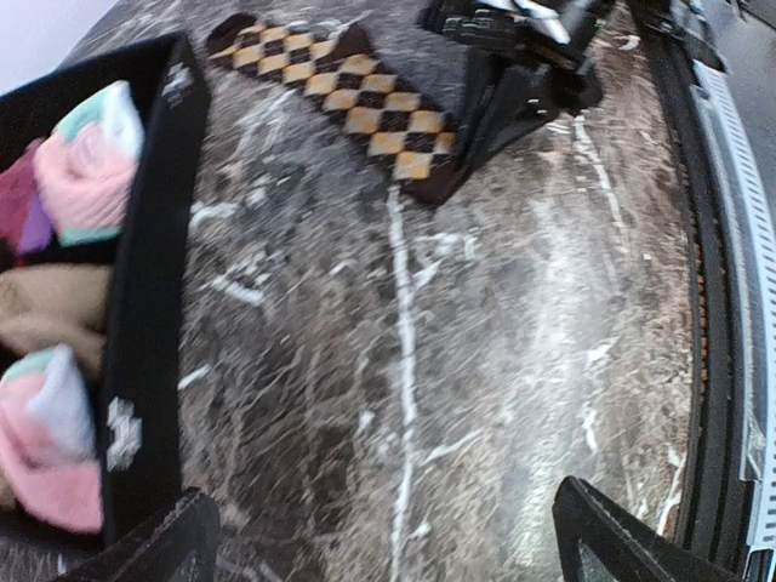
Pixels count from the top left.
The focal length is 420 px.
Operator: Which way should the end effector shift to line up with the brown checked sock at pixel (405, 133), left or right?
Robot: Easy: right.
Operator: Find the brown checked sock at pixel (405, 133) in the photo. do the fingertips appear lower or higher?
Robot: The fingertips are lower in the photo.
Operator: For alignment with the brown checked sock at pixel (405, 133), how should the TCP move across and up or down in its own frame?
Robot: Move 1.7 centimetres to the right and 7.5 centimetres up.
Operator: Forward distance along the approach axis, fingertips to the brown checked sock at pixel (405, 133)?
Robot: About 25.7 centimetres.
